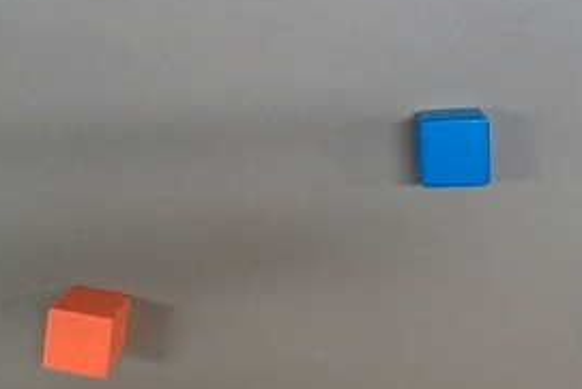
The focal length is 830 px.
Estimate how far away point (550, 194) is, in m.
0.647
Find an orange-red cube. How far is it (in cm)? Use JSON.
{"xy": [89, 321], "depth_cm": 62.4}
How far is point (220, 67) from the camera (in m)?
0.635
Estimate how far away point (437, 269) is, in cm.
66.1
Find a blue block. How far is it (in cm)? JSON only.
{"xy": [456, 138], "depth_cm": 59.1}
